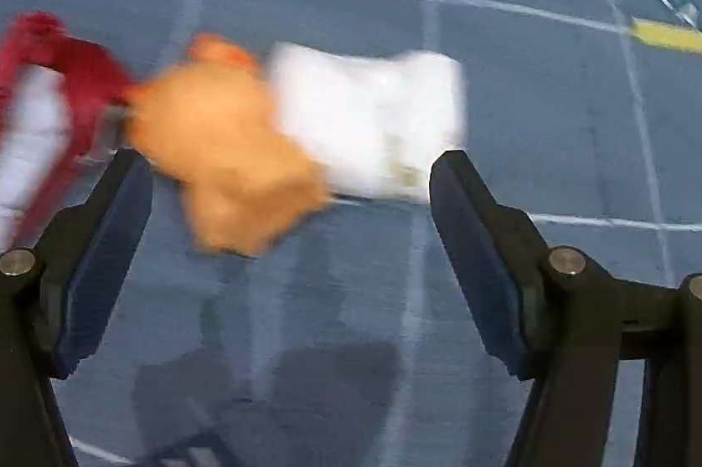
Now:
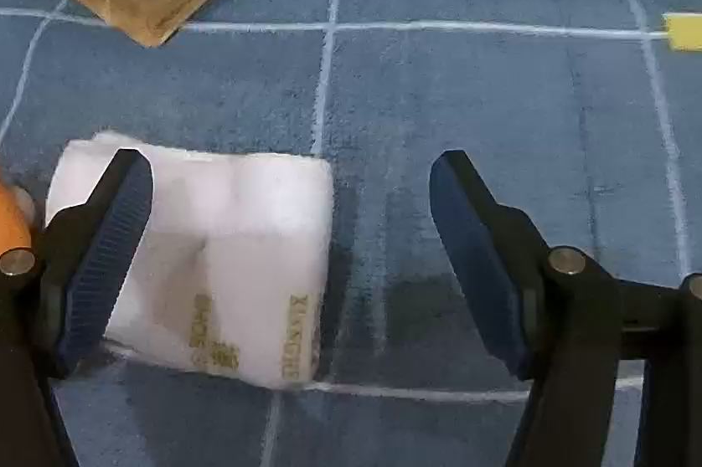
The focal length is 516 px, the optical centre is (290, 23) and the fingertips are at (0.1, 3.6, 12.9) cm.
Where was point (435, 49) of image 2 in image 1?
[493, 19]
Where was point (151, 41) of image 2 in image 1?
out of view
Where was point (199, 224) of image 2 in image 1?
[385, 94]
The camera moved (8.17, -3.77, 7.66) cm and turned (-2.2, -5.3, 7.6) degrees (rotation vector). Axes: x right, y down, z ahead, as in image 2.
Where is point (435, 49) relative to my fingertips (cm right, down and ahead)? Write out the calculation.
Match in image 1: (493, 19)
Lens distortion: too large to triangulate
Depth ≈ 17.5 cm
Right of the camera ≈ 5.1 cm
Down from the camera ≈ 0.9 cm
From the fingertips = (right, down, depth) − fingertips = (5.1, 0.9, 17.5) − (0.1, 3.6, 12.9) = (5.0, -2.7, 4.6) cm
Between the fingers? no
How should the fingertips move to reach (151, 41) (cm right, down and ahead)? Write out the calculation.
Match in image 1: out of view, so can't triangulate
Depth ≈ 19.6 cm
Right of the camera = (x − centre x) × depth / focal length = (151 − 290) × 19.6 / 516 = -5.3 cm
Down from the camera = (y − centre y) × depth / focal length = (41 − 23) × 19.6 / 516 = 0.7 cm
From the fingertips = (right, down, depth) − fingertips = (-5.3, 0.7, 19.6) − (0.1, 3.6, 12.9) = (-5.4, -2.9, 6.7) cm
Between the fingers? no
